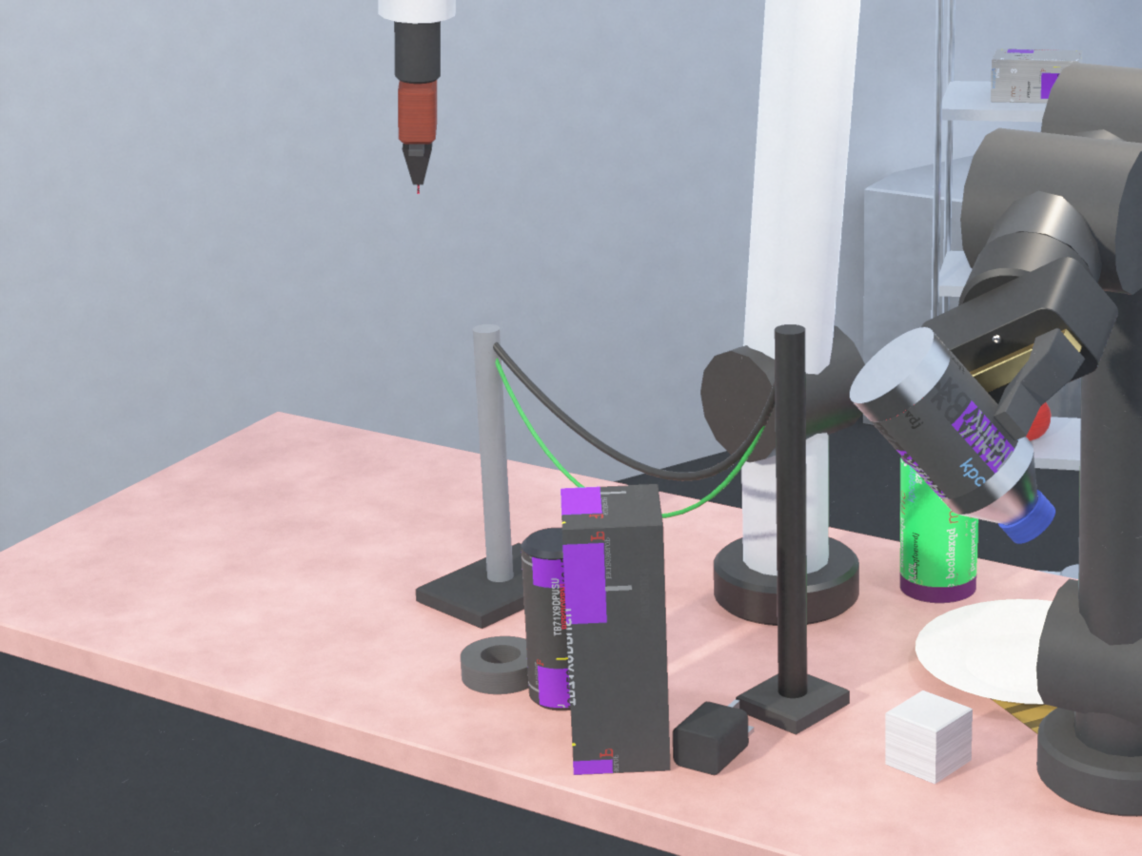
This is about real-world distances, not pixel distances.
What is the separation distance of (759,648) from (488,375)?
1.022 feet

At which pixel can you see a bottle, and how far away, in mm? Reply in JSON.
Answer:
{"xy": [952, 434], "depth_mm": 1298}

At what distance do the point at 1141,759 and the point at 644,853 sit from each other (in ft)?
5.340

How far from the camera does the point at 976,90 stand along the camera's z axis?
3.613 m

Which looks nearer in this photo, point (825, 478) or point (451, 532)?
point (825, 478)

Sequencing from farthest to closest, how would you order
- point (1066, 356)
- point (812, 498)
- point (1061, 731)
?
point (812, 498) → point (1061, 731) → point (1066, 356)

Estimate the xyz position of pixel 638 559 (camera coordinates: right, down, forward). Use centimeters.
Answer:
(4.7, 9.2, 166.4)

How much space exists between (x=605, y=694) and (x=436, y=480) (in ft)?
1.940

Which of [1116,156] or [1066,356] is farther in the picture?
[1116,156]

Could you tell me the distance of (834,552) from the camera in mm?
1985

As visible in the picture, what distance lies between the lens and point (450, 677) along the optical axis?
6.160 ft

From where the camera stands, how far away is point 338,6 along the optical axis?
3.839 m

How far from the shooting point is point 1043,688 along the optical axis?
1654 mm

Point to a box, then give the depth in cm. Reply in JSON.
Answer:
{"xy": [616, 629], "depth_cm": 168.3}

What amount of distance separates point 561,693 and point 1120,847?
1.434ft

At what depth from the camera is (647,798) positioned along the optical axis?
1.692 m

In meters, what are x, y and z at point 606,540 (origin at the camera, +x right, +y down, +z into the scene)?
(0.025, 0.079, 1.658)

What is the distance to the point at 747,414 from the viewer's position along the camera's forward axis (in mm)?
1889

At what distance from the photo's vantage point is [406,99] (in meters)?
2.165
